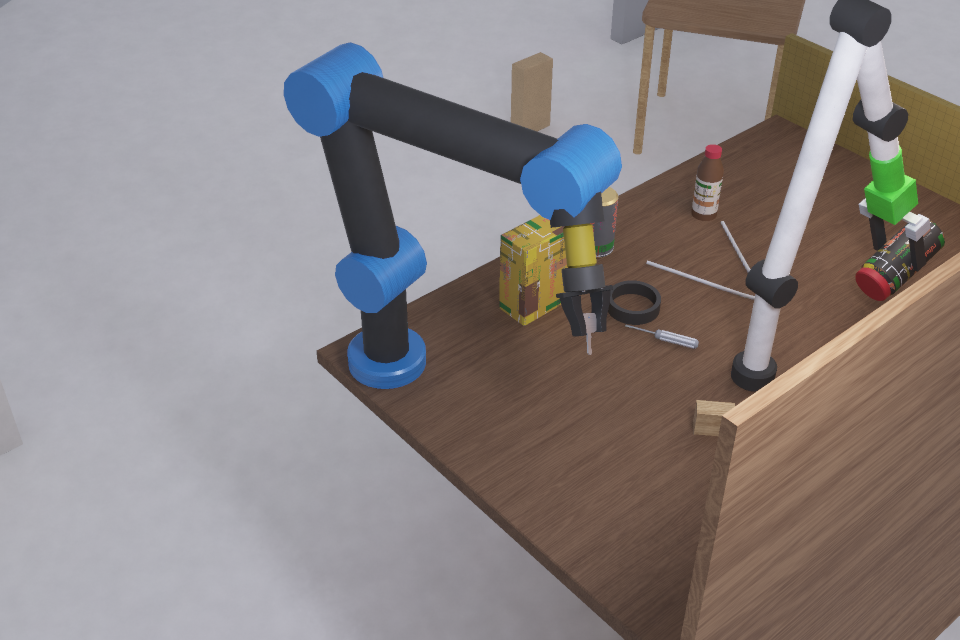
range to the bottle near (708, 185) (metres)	2.2
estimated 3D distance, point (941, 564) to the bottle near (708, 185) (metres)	0.8
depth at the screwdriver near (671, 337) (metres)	2.0
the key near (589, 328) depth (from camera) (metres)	1.6
